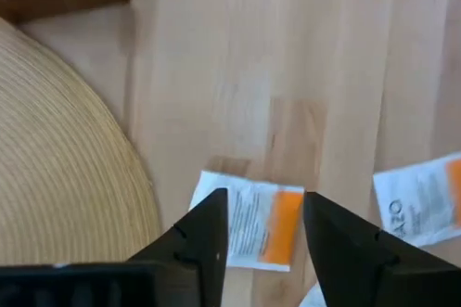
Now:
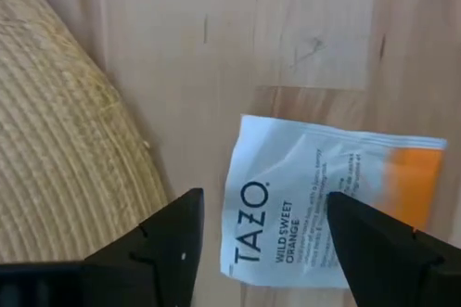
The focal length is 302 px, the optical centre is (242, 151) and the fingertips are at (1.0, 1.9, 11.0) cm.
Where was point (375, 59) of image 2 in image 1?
[269, 146]
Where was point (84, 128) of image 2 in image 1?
[117, 172]
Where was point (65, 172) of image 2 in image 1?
[102, 194]
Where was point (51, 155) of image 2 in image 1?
[96, 184]
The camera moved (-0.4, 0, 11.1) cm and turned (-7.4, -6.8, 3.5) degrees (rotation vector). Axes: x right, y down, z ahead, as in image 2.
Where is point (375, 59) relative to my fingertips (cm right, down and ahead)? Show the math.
In image 1: (269, 146)
Lens distortion: small
With the camera's turn undone = (269, 146) rotated by (7.4, 6.8, -3.5) degrees = (305, 103)
Parallax in x = 305 - 375 = -70 px
Pixels from centre = 305 - 242 = 63 px
Depth = (focal length * move right - pixels from centre * move ahead) / parallax = (302 * (-0.4) - 63 * 11.1) / (-70) = (-120.8 - 699.3) / (-70) = -820.1 / (-70) = 11.7 cm
Right of the camera = (x - centre x) * depth / focal length = (375 - 242) * 11.7 / 302 = 5.2 cm
Down from the camera = (y - centre y) * depth / focal length = (59 - 151) * 11.7 / 302 = -3.6 cm
From the fingertips = (right, down, depth) - fingertips = (5.2, -3.6, 11.7) - (1.0, 1.9, 11.0) = (4.2, -5.5, 0.7) cm
Between the fingers? no
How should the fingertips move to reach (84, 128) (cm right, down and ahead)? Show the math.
In image 1: (117, 172)
Lens distortion: small
With the camera's turn undone = (117, 172) rotated by (7.4, 6.8, -3.5) degrees = (158, 139)
Parallax in x = 158 - 84 = 74 px
Pixels from centre = 158 - 242 = -84 px
Depth = (focal length * move right - pixels from centre * move ahead) / parallax = (302 * (-0.4) - (-84) * 11.1) / 74 = (-120.8 - (-932.4)) / 74 = 811.6 / 74 = 11.0 cm
Right of the camera = (x - centre x) * depth / focal length = (84 - 242) * 11.0 / 302 = -5.8 cm
Down from the camera = (y - centre y) * depth / focal length = (128 - 151) * 11.0 / 302 = -0.8 cm
From the fingertips = (right, down, depth) - fingertips = (-5.8, -0.8, 11.0) - (1.0, 1.9, 11.0) = (-6.8, -2.7, 0.0) cm
Between the fingers? no
